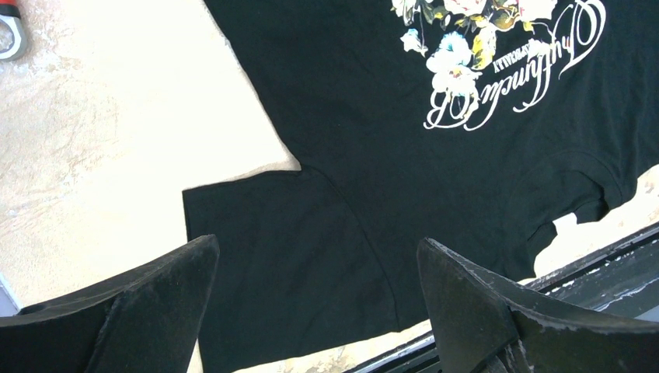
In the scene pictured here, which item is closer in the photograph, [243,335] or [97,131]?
[97,131]

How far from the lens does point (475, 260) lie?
37.9 centimetres

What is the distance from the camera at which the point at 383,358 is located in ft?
1.278

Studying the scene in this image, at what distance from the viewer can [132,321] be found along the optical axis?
8.3cm

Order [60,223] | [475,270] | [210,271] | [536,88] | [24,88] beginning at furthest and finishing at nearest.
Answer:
[536,88], [60,223], [24,88], [210,271], [475,270]

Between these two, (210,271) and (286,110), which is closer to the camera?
(210,271)

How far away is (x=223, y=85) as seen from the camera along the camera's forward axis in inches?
10.83

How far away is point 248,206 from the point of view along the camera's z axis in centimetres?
29.9

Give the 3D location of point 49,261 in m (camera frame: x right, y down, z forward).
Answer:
(-0.230, 0.060, 0.268)

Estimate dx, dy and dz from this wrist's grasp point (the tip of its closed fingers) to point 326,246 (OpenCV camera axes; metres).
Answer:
(0.000, 0.033, 0.182)

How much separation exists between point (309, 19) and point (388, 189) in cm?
17.0

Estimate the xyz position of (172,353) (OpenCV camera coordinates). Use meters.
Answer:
(-0.051, 0.052, 0.105)

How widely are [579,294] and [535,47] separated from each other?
0.339 meters

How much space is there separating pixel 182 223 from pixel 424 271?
22.8 centimetres

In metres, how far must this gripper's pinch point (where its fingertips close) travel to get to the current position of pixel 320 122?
0.174

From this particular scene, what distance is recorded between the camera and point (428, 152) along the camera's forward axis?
0.340 m

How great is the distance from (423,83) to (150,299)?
299 mm

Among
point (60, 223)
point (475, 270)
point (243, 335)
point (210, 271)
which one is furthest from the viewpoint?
point (243, 335)

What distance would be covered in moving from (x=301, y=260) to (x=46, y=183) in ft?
0.711

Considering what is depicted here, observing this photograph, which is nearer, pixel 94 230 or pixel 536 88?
pixel 94 230

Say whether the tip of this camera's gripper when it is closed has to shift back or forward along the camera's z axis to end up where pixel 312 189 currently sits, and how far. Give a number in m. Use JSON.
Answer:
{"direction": "forward", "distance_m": 0.162}

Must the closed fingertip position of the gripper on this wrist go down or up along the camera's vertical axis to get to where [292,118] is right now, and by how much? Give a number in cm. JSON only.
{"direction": "up", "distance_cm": 8.5}

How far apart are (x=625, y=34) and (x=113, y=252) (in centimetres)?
57.0

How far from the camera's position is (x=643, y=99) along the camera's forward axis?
0.407 meters

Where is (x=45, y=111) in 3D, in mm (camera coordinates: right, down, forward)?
(-214, -57, 246)

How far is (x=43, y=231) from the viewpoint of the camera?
26.2 centimetres

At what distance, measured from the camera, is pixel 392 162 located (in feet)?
1.084
